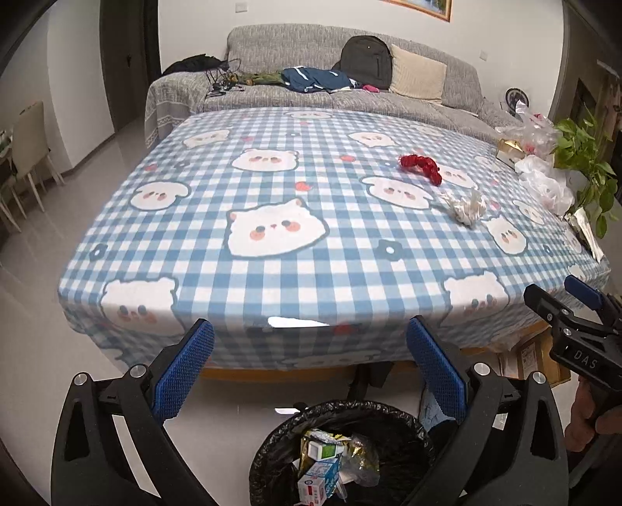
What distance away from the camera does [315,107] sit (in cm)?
93.5

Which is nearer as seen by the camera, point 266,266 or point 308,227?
point 266,266

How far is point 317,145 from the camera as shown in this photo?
0.392 meters

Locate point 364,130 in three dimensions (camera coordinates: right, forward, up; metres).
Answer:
(0.124, 0.476, 0.281)

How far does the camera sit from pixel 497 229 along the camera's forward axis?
11.05 inches

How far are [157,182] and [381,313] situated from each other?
14.01 inches

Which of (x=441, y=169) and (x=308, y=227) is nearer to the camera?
(x=308, y=227)

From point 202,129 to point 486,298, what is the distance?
1.976 feet

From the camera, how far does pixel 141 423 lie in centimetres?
4.0

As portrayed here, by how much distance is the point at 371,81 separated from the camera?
45.68 inches

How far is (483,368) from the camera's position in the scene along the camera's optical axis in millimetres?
62

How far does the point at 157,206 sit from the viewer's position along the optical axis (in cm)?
26.6

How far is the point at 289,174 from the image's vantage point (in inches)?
12.57

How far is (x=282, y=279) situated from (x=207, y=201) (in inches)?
5.94

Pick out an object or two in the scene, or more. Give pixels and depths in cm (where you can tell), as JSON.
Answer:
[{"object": "black-lined trash bin", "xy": [342, 455]}, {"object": "tissue", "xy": [465, 206], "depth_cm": 27.0}, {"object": "cardboard box", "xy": [537, 354]}, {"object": "scrap", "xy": [422, 167], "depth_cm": 34.7}]

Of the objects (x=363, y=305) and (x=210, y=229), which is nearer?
(x=363, y=305)

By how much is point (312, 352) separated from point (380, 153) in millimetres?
347

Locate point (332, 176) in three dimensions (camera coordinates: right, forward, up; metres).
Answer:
(0.032, 0.322, 0.110)
